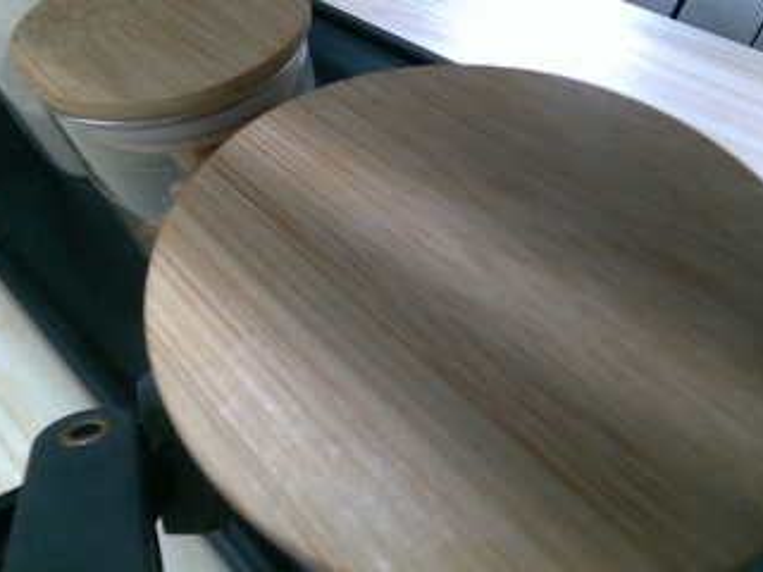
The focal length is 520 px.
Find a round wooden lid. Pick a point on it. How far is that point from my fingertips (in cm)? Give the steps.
Where the fingertips would meet: pixel (440, 315), depth ≈ 11.2 cm
Round wooden lid: pixel (120, 60), depth ≈ 11.0 cm
Ahead = object depth - fingertip depth = 11.0 - 11.2 = -0.2 cm
Right of the fingertips ≈ -6.9 cm
Down from the fingertips ≈ -5.5 cm
Straight-line distance = sqrt(ahead^2 + right^2 + down^2) = sqrt((-0.2)^2 + (-6.9)^2 + (-5.5)^2) = 8.8 cm
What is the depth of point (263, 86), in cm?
11.3
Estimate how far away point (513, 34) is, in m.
0.299
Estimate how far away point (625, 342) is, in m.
0.063
